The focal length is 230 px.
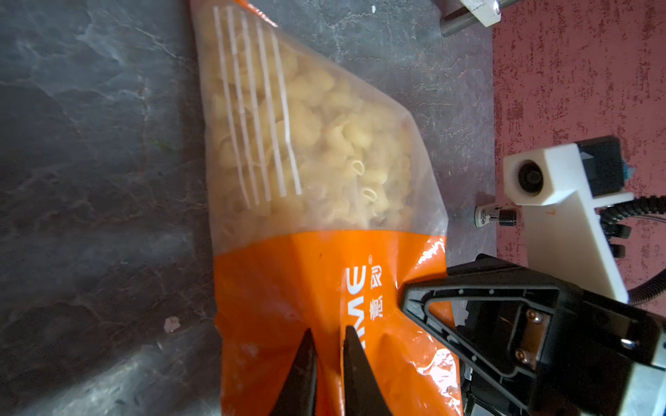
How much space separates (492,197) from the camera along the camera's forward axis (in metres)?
0.527

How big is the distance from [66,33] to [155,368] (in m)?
0.139

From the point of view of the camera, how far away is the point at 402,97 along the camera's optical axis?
26.3 cm

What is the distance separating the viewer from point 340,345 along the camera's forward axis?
0.091 m

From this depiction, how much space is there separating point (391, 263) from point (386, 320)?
1.18 inches

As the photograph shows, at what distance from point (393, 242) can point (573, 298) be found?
3.90 inches

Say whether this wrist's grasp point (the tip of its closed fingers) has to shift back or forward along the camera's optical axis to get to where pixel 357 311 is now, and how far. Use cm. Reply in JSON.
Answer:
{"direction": "forward", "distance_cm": 1.8}

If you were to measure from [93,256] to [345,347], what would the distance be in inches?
4.29

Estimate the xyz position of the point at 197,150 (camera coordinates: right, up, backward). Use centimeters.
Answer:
(-7.0, 2.8, -12.4)

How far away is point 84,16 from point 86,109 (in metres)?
0.035

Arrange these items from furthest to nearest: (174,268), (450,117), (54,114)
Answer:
(450,117) → (174,268) → (54,114)

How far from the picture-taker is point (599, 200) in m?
0.128

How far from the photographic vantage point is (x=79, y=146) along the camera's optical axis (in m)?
0.095

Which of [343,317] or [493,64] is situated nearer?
[343,317]

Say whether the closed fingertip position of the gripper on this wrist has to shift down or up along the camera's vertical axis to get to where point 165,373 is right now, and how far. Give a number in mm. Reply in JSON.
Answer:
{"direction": "down", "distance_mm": 26}

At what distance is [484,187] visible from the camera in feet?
1.595

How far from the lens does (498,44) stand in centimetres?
56.3

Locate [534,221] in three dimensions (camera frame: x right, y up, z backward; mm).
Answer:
(137, -9, -156)

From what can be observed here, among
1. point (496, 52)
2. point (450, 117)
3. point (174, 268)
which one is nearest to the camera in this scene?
point (174, 268)

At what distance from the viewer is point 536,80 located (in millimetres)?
523

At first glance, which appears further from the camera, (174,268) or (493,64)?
(493,64)

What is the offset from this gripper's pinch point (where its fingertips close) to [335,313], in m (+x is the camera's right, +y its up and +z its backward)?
(0.003, 0.010, -0.002)

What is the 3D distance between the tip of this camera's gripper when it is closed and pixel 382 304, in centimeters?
4.6

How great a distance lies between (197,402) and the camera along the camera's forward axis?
0.125 meters

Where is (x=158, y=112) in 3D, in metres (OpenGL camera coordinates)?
(-0.083, 0.042, -0.112)

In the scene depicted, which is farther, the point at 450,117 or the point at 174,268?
the point at 450,117

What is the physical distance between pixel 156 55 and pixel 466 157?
0.440 meters
